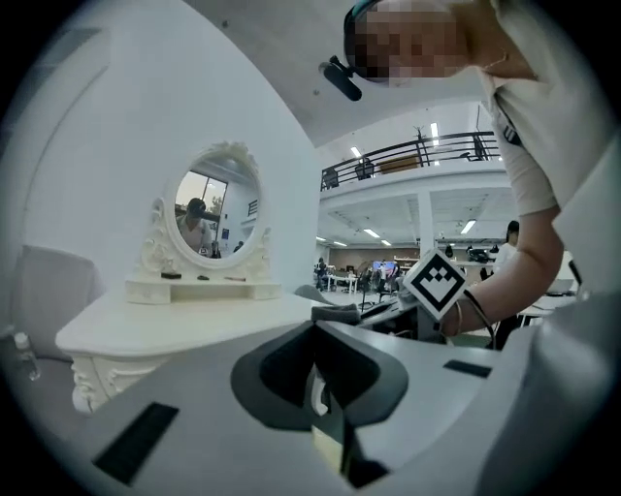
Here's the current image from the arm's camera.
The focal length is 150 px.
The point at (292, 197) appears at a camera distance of 40.5 inches.
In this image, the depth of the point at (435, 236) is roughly 75.8 inches.
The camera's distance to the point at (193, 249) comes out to 22.7 inches.
